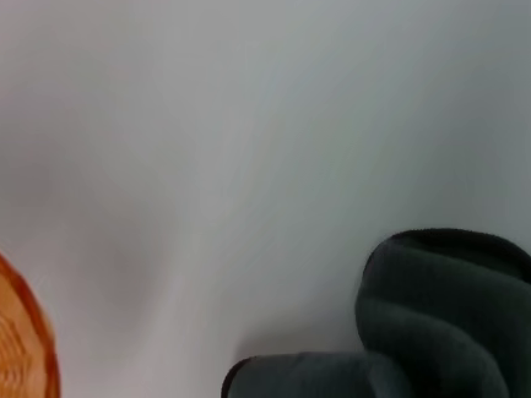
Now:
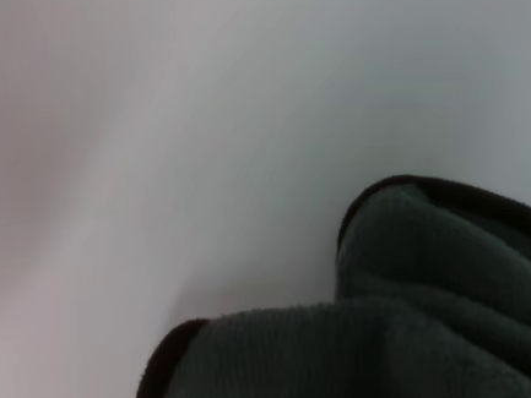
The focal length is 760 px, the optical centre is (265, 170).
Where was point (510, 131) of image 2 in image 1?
[488, 181]
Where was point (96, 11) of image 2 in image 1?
[182, 127]
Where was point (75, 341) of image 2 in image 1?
[198, 362]
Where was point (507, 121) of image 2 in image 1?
[485, 174]
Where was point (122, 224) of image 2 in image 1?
[219, 278]
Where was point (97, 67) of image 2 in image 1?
[188, 168]
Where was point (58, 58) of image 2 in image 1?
[161, 164]
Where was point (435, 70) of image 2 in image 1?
[429, 141]
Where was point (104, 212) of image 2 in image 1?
[206, 271]
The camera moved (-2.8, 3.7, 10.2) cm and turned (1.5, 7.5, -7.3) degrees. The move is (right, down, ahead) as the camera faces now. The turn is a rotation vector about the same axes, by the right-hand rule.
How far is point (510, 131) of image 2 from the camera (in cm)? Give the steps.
Match in image 1: (488, 181)
Lens distortion: small
Corrected for the turn = (488, 181) rotated by (-1.5, -7.5, 7.3) degrees = (379, 222)
Disparity in x = 379 − 510 = -131 px
Pixels from centre = 379 − 265 = 114 px
Depth = (focal length × move right − pixels from centre × move ahead) ÷ disparity = (760 × (-2.8) − 114 × 10.2) ÷ (-131) = (-2128 − 1162.8) ÷ (-131) = -3290.8 ÷ (-131) = 25.1 cm
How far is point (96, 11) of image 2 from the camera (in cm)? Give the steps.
Match in image 1: (182, 127)
Lens distortion: small
Corrected for the turn = (182, 127) rotated by (-1.5, -7.5, 7.3) degrees = (85, 129)
Disparity in y = 129 − 11 = 118 px
Pixels from centre = 129 − 170 = -41 px
Depth = (focal length × move down − pixels from centre × move ahead) ÷ disparity = (760 × 3.7 − (-41) × 10.2) ÷ 118 = (2812 − (-418.2)) ÷ 118 = 3230.2 ÷ 118 = 27.4 cm
